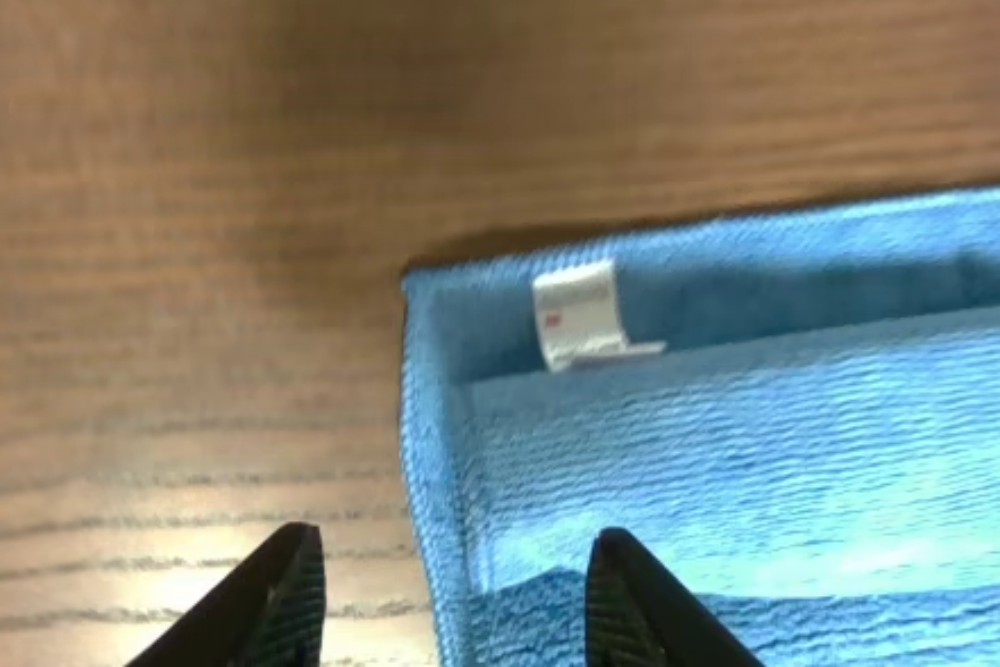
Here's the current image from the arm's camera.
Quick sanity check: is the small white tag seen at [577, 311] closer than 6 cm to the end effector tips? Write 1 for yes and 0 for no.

0

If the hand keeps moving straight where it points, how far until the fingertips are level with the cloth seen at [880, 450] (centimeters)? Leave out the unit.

6.3

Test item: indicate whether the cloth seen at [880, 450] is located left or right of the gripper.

right

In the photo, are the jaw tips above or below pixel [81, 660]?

above

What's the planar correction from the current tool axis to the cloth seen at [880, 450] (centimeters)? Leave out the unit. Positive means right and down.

[9.8, 3.1]

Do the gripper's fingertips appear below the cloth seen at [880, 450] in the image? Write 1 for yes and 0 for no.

1

